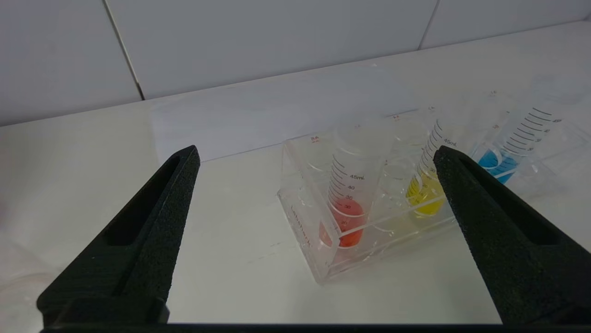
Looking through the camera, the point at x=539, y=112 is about 20 cm away.
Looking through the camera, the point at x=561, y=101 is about 20 cm away.
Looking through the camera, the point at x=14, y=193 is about 26 cm away.
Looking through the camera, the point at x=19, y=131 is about 30 cm away.
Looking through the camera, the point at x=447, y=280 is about 24 cm away.
